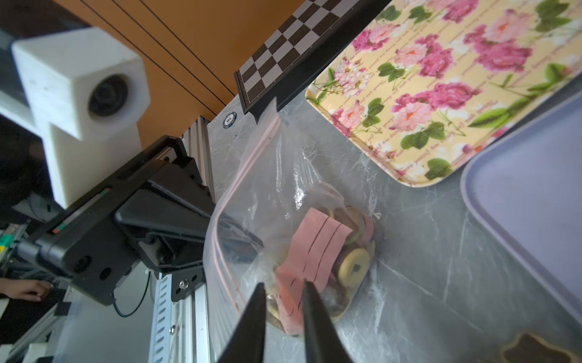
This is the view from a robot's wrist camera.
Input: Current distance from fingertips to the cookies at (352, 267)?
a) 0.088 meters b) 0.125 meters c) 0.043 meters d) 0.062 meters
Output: d
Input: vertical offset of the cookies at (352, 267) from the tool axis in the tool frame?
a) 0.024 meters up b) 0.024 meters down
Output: b
